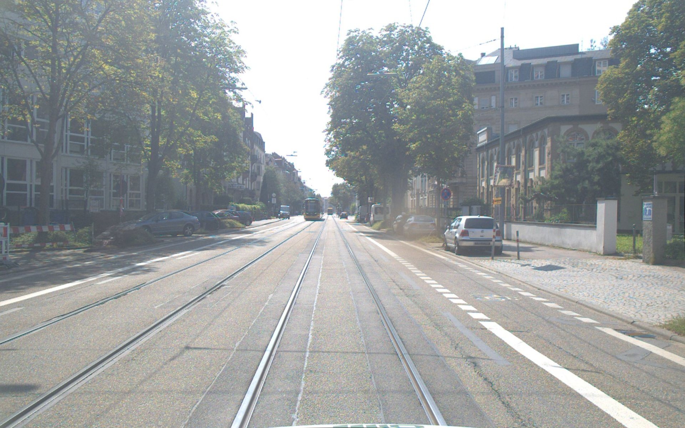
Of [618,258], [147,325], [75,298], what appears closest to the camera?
[147,325]

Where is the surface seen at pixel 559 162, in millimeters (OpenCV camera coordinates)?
(12801, -2795, 34874)

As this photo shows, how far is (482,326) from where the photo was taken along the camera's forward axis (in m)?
7.90

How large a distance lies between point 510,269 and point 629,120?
20.0 m

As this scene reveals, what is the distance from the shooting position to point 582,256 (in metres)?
19.2

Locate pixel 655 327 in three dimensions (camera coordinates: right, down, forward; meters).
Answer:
(4.60, 1.67, 8.63)

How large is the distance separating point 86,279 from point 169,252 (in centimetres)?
853

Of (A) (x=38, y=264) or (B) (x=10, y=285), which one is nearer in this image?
(B) (x=10, y=285)

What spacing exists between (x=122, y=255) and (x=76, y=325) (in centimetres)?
1278

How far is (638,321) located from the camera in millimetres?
9074

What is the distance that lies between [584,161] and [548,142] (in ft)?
23.3

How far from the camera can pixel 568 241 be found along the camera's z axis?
77.3 feet

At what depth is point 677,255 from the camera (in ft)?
55.7

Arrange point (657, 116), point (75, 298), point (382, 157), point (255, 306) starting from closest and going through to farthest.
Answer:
point (255, 306)
point (75, 298)
point (657, 116)
point (382, 157)

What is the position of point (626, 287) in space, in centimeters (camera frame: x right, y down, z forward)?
(616, 162, 1276)

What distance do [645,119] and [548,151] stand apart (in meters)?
8.36

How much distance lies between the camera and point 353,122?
46.0 metres

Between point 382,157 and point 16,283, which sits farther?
point 382,157

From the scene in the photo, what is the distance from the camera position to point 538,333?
7.65 meters

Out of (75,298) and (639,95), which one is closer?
(75,298)

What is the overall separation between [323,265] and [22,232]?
40.9ft

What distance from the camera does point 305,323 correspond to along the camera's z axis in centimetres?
782

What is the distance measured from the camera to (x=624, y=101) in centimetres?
3196
